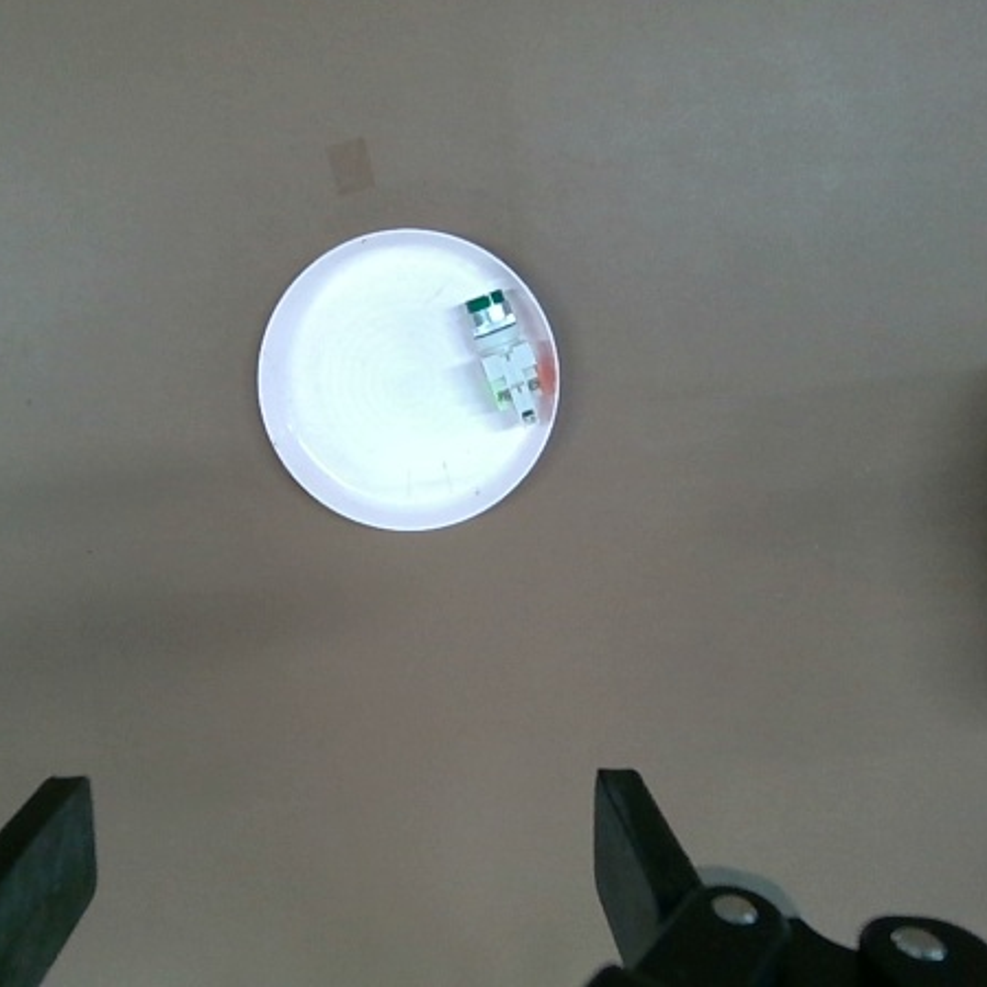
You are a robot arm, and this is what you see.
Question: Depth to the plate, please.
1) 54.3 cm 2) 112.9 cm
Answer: 1)

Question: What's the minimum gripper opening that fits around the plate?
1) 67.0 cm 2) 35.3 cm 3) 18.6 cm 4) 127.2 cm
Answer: 3)

